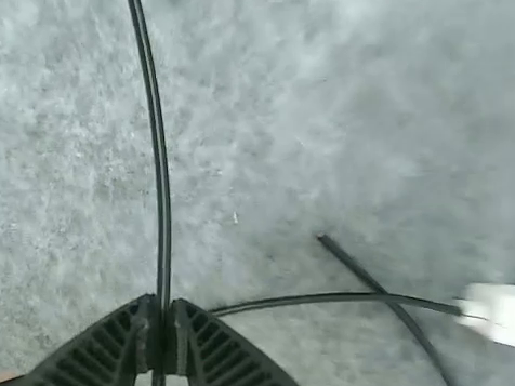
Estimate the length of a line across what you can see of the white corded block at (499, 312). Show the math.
True size ≈ 2.3 cm
Opposite edges: (496, 340), (502, 285)
Apparent size = √((502 - 496)² + (340 - 285)²) = 55 px
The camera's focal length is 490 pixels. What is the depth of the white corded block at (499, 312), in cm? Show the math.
Depth = focal length × true size / apparent size = 490 × 2.3 / 55 = 20.5 cm
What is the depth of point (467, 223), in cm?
21.0
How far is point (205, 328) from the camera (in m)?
0.117
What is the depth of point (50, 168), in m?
0.191
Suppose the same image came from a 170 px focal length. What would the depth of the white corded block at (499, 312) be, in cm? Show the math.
Depth = focal length × true size / apparent size = 170 × 2.3 / 55 = 7.1 cm
